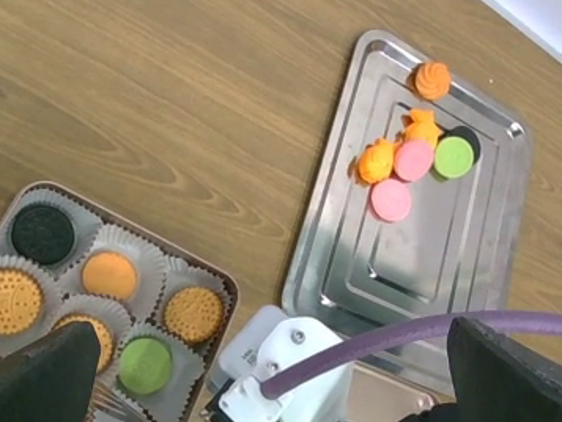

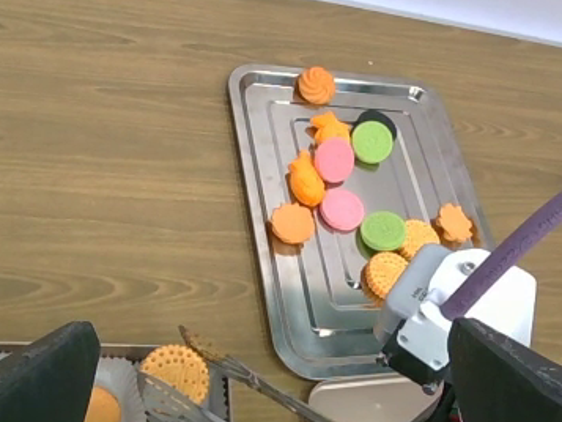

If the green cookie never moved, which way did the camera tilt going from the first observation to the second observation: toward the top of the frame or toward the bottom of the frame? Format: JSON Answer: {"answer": "toward the bottom of the frame"}
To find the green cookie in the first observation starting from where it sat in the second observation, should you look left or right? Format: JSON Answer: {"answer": "left"}
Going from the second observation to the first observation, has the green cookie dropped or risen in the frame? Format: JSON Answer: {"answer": "dropped"}
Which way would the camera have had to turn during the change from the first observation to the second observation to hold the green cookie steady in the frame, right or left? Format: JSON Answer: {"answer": "right"}
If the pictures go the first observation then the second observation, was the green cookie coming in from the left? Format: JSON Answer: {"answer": "yes"}
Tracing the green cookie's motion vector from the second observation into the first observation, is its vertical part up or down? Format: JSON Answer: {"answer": "down"}
